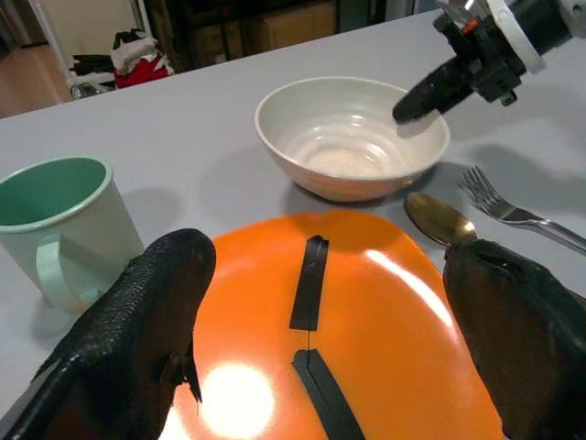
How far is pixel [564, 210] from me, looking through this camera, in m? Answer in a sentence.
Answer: The camera sees pixel [564, 210] at a depth of 0.308 metres.
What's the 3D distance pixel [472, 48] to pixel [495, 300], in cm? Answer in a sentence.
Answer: From pixel [472, 48] to pixel [495, 300] it is 25.7 centimetres.
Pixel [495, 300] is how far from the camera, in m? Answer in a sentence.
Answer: Along the camera's viewing axis, pixel [495, 300] is 0.077 metres out.
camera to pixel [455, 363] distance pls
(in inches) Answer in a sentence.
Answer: Pixel [455, 363] lies at roughly 8.4 inches from the camera.
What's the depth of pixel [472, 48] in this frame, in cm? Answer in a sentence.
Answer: The range from the camera to pixel [472, 48] is 27.3 centimetres.
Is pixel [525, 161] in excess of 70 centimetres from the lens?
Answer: no
